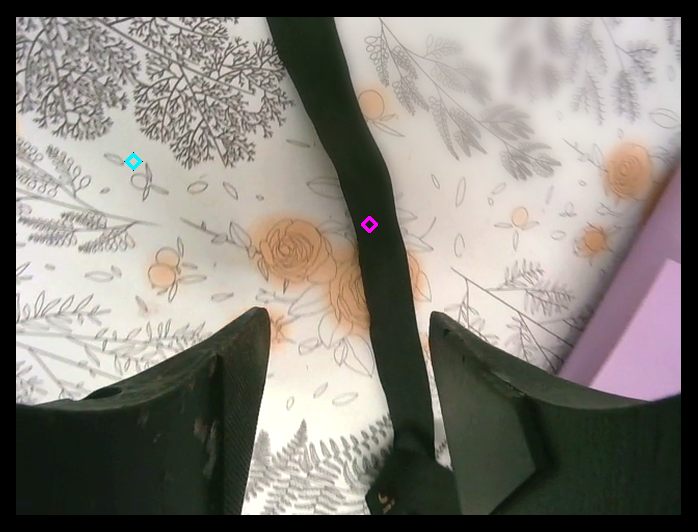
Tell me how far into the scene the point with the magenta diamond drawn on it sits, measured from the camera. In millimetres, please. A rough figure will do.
174
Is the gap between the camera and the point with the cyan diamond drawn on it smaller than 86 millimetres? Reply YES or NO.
NO
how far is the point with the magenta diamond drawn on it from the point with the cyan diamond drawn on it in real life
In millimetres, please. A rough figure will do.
94
